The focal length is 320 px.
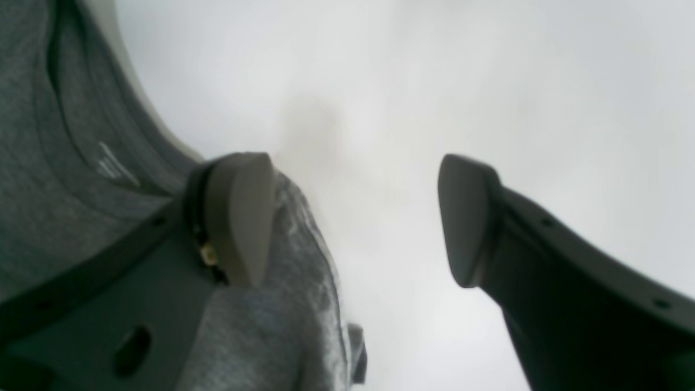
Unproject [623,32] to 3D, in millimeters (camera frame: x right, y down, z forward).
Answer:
(187, -111, 207)

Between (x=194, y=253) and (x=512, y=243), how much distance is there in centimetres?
7.8

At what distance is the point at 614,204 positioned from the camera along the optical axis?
207 mm

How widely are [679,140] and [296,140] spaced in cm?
25.9

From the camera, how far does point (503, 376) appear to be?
0.679 feet

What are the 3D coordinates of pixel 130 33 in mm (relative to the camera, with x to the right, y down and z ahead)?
(-137, -103, 200)

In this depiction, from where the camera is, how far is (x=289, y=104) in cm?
20.1

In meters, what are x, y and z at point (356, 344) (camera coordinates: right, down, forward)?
(0.006, 0.097, 0.205)

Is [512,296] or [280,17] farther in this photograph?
[280,17]

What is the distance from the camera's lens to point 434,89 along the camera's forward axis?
20.4 centimetres

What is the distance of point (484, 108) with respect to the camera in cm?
20.5

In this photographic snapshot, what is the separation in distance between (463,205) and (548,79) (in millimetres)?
170

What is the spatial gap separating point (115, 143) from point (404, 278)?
191mm

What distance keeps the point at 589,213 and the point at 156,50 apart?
0.300 m

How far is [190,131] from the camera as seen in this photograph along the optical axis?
20.0cm

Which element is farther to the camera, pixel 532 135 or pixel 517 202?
pixel 532 135

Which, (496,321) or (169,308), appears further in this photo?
(496,321)

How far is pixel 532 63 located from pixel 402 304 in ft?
0.592

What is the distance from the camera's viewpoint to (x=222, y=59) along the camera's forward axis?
20.0cm

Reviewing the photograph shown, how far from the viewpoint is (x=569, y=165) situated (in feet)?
0.677

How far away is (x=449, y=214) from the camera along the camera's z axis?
0.101m
